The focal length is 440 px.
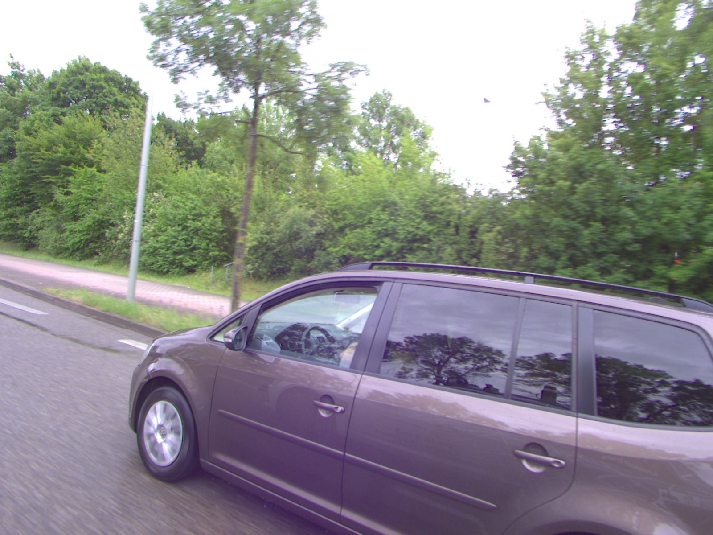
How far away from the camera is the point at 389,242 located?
14.8 meters

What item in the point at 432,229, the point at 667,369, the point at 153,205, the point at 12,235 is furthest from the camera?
the point at 12,235

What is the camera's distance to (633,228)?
35.2 feet

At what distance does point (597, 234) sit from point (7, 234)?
37.9m

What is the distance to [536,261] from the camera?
12319mm

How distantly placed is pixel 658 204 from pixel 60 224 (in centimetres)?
3285

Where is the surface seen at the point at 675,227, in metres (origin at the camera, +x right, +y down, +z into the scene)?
(7.28, -0.88, 9.83)

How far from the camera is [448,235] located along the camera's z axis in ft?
44.6

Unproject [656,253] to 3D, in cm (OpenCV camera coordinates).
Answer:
(746, -32, 1070)

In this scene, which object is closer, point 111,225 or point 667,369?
point 667,369

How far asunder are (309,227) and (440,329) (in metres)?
15.9

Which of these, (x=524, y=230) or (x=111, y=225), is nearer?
(x=524, y=230)

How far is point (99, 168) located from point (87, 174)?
306 centimetres

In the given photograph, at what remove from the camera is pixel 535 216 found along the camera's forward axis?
506 inches

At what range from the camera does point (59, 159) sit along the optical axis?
29834 mm

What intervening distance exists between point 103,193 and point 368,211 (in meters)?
19.6

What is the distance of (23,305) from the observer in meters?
10.2

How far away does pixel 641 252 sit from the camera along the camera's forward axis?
1203cm

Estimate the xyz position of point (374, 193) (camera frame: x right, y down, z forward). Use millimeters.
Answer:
(676, -2657, 16443)

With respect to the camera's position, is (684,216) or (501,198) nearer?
(684,216)

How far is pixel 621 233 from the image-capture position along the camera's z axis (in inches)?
424

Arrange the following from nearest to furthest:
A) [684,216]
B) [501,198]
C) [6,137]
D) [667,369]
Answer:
[667,369] → [684,216] → [501,198] → [6,137]

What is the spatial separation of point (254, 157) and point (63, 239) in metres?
26.8
